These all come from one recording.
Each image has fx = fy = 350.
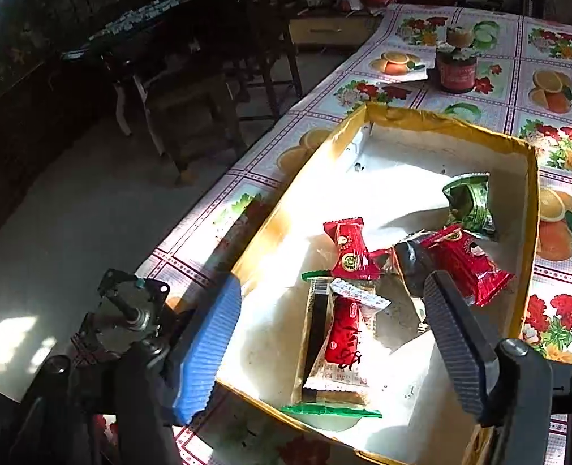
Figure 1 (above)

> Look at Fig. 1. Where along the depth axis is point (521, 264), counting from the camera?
0.213 m
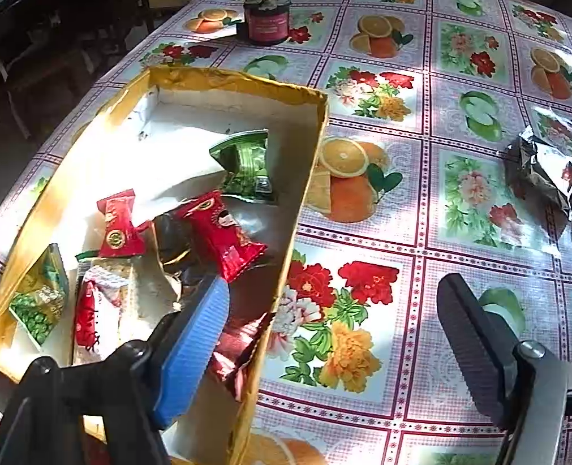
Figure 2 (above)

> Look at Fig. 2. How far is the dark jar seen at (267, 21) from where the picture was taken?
0.360 m
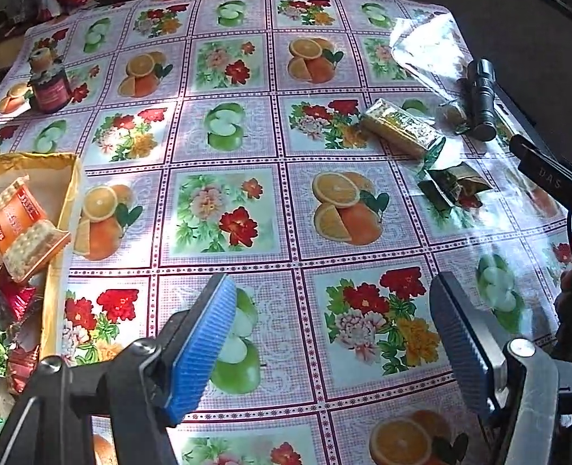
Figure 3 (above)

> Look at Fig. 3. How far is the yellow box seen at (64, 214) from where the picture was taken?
0.266 m
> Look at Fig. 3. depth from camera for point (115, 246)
0.294 m
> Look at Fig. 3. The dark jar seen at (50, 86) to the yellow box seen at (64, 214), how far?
0.234 m
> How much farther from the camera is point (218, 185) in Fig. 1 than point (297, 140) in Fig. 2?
0.071 m
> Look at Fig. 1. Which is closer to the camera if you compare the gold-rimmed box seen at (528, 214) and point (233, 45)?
the gold-rimmed box seen at (528, 214)
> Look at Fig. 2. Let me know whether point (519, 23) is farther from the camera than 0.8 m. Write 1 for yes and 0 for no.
0
